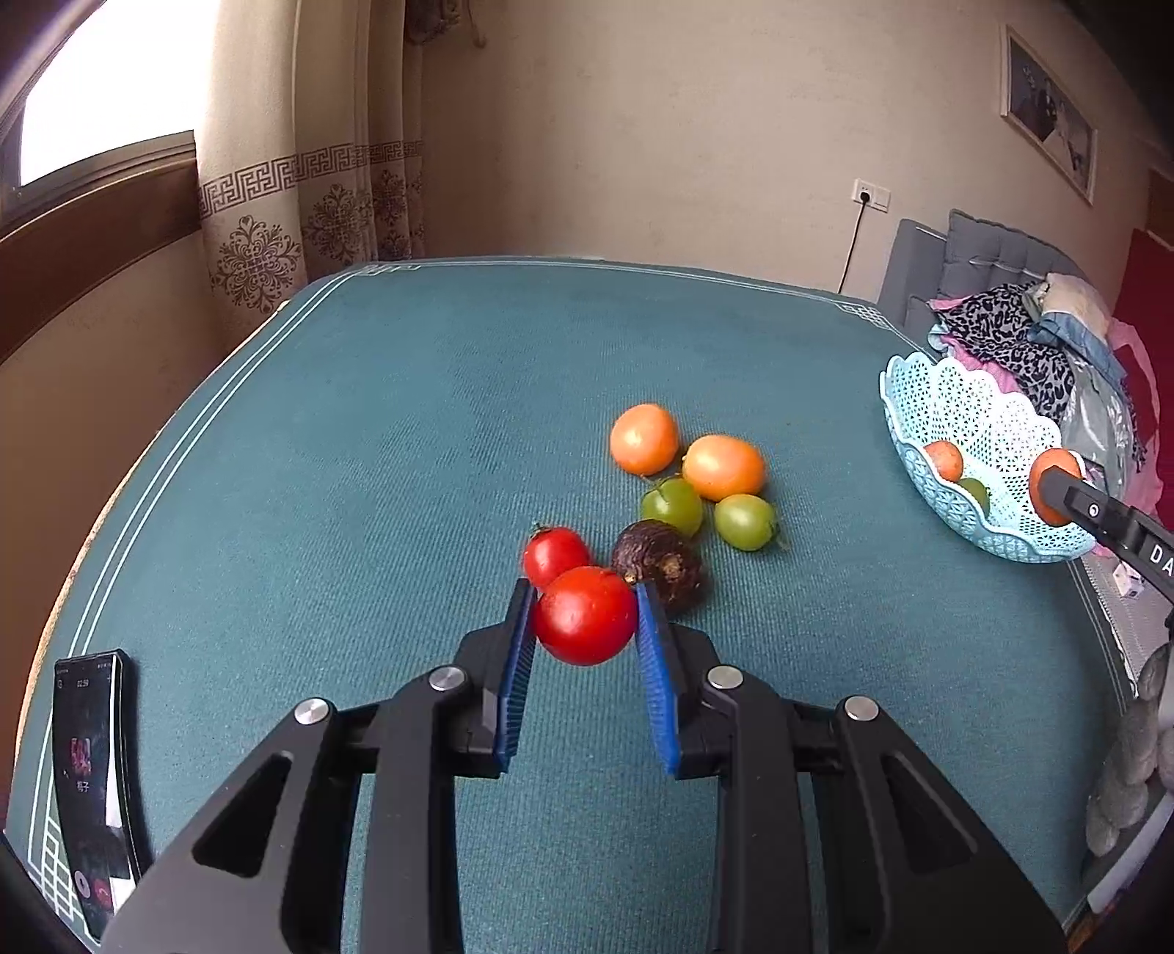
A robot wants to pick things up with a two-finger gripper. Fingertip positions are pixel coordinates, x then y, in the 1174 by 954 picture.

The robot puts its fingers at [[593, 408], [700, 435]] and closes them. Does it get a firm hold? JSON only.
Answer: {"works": false, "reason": "slips"}

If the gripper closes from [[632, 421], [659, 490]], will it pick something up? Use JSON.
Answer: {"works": true}

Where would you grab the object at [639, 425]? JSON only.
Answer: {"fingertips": [[591, 442], [693, 465]]}

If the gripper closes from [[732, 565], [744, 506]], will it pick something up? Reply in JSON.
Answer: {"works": true}

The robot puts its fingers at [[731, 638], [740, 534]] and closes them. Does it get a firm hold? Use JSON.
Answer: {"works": false, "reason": "finger_hits_object"}

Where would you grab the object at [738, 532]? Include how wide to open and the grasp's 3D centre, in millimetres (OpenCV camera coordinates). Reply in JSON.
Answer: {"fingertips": [[678, 544], [791, 521]], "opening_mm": 70, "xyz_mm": [80, 26, 218]}

